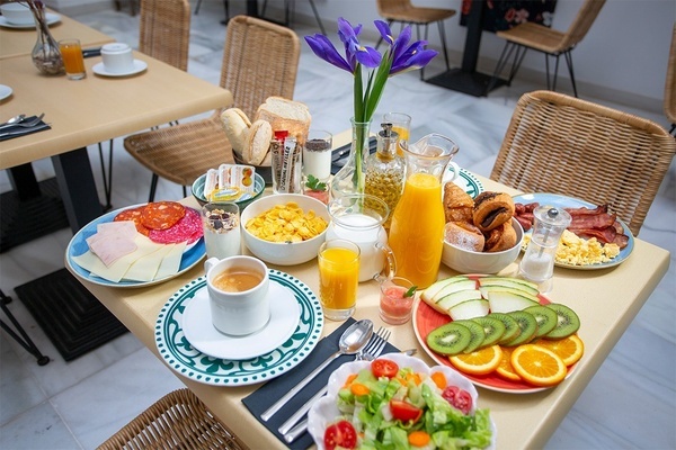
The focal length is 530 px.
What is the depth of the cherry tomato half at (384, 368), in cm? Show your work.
Endpoints: (370, 368), (399, 368)
Real size: about 4.4 cm
Apparent size = 399 - 370 = 29 px
Depth = focal length * real size / apparent size = 530 * 4.4 / 29 = 80.4 cm
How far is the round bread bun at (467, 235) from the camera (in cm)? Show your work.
Endpoints: (444, 233), (485, 240)
Real size: about 8.7 cm
Apparent size = sqrt((485 - 444)^2 + (240 - 233)^2) = 42 px
Depth = focal length * real size / apparent size = 530 * 8.7 / 42 = 109.8 cm
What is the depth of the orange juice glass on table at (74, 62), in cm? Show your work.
Endpoints: (68, 39), (78, 80)
Real size: about 15.4 cm
Apparent size = sqrt((78 - 68)^2 + (80 - 39)^2) = 42 px
Depth = focal length * real size / apparent size = 530 * 15.4 / 42 = 194.3 cm
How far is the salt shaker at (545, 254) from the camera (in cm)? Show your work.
Endpoints: (555, 206), (531, 283)
Real size: about 16.3 cm
Apparent size = sqrt((555 - 531)^2 + (283 - 206)^2) = 81 px
Depth = focal length * real size / apparent size = 530 * 16.3 / 81 = 106.7 cm
